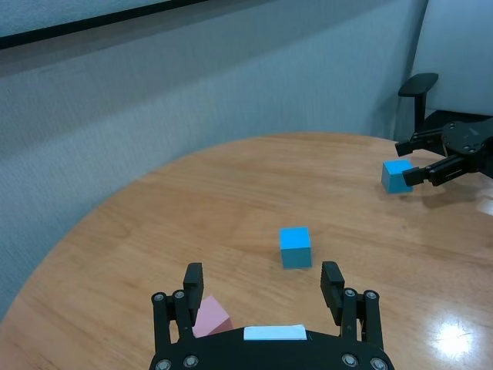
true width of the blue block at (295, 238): 1 inch
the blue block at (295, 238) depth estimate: 12 inches
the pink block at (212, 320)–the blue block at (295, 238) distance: 5 inches
